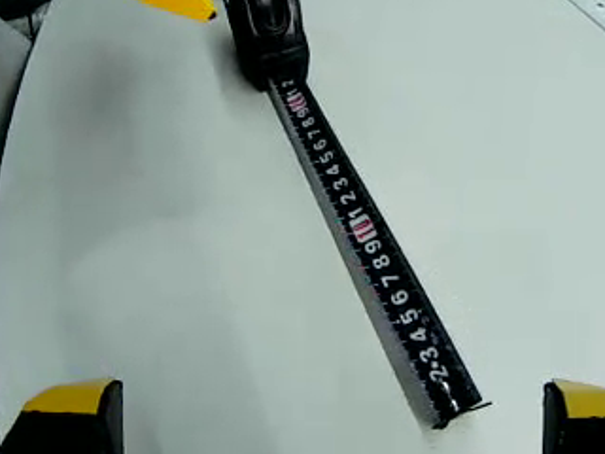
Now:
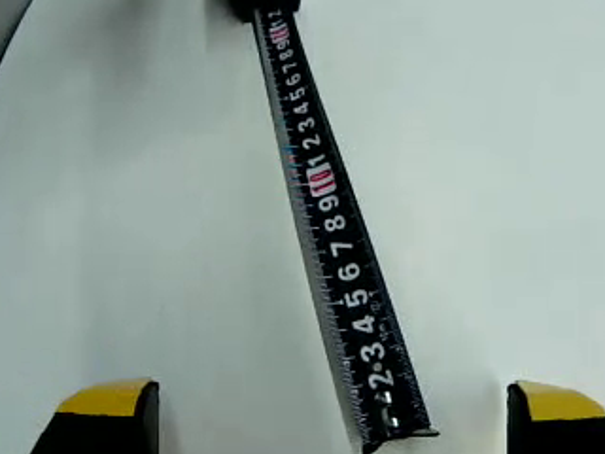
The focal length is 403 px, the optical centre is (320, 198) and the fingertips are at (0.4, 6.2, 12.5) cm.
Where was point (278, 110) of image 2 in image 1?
[313, 173]
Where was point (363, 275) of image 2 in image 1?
[412, 298]
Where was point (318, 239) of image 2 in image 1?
[370, 275]
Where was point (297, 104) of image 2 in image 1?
[329, 167]
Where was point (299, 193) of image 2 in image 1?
[347, 241]
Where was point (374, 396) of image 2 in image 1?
[436, 387]
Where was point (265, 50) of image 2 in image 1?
[287, 118]
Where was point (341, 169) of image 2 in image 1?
[379, 218]
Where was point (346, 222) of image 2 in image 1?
[390, 259]
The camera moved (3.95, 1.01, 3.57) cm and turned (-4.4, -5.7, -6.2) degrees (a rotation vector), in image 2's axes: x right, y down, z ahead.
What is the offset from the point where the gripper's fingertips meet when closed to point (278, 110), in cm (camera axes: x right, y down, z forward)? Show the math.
Same point in image 1: (313, 173)
Lens distortion: small
With the camera's turn undone = (313, 173) rotated by (4.4, 5.7, 6.2) degrees = (358, 143)
Parallax in x = 358 - 278 = 80 px
Pixels from centre = 358 - 320 = 38 px
Depth = (focal length * move right - pixels from centre * move ahead) / parallax = (403 * 3.95 - 38 * 3.57) / 80 = (1591.85 - 135.66) / 80 = 1456.19 / 80 = 18.2 cm
Right of the camera = (x - centre x) * depth / focal length = (278 - 320) * 18.2 / 403 = -1.9 cm
Down from the camera = (y - centre y) * depth / focal length = (110 - 198) * 18.2 / 403 = -4.0 cm
From the fingertips = (right, down, depth) - fingertips = (-1.9, -4.0, 18.2) - (0.4, 6.2, 12.5) = (-2.3, -10.2, 5.7) cm
Between the fingers? no
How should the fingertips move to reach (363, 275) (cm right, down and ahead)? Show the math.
Same point in image 1: (412, 298)
Lens distortion: small
With the camera's turn undone = (412, 298) rotated by (4.4, 5.7, 6.2) degrees = (443, 279)
Parallax in x = 443 - 363 = 80 px
Pixels from centre = 443 - 320 = 123 px
Depth = (focal length * move right - pixels from centre * move ahead) / parallax = (403 * 3.95 - 123 * 3.57) / 80 = (1591.85 - 439.11) / 80 = 1152.74 / 80 = 14.4 cm
Right of the camera = (x - centre x) * depth / focal length = (363 - 320) * 14.4 / 403 = 1.5 cm
Down from the camera = (y - centre y) * depth / focal length = (275 - 198) * 14.4 / 403 = 2.8 cm
From the fingertips = (right, down, depth) - fingertips = (1.5, 2.8, 14.4) - (0.4, 6.2, 12.5) = (1.1, -3.4, 1.9) cm
Between the fingers? no
